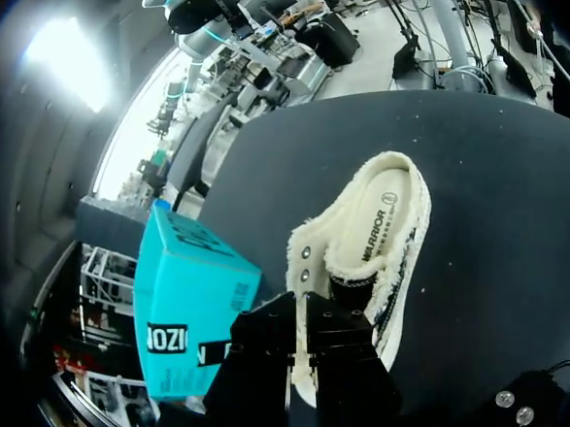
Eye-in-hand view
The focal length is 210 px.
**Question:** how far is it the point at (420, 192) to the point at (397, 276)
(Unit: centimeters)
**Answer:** It's about 8 cm.

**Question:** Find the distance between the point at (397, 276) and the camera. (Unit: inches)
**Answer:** 4 in, roughly.

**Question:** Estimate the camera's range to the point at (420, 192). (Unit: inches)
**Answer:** Maybe 5 in.

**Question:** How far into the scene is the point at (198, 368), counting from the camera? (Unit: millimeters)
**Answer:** Looks like 245 mm.

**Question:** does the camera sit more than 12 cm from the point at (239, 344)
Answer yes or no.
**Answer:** no

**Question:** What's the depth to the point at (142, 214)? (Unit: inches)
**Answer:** Estimated at 58 in.

